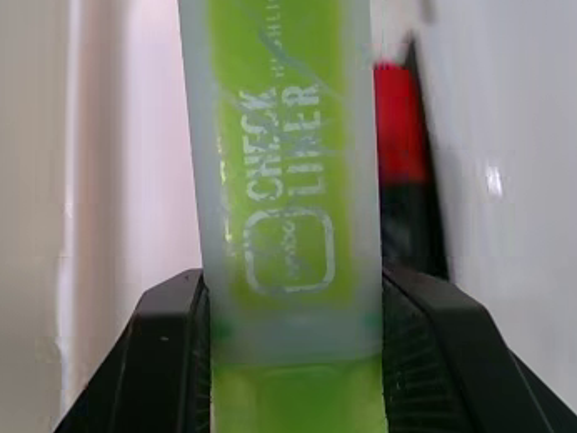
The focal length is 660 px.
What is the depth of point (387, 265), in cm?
9.6
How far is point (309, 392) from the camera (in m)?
0.09
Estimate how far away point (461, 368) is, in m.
0.07
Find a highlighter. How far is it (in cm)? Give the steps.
Pixel: (280, 232)
Opposite edges: (197, 205), (377, 194)
Size in the image = √((377 − 197)² + (205 − 194)²) = 180 px
True size ≈ 2.4 cm
Depth = focal length × true size ÷ size in the image = 660 × 2.4 ÷ 180 = 8.8 cm
